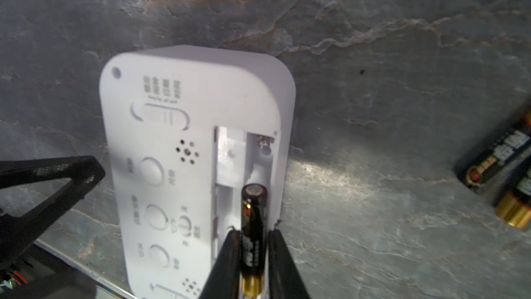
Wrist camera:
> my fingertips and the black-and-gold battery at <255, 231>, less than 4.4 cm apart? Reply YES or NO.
YES
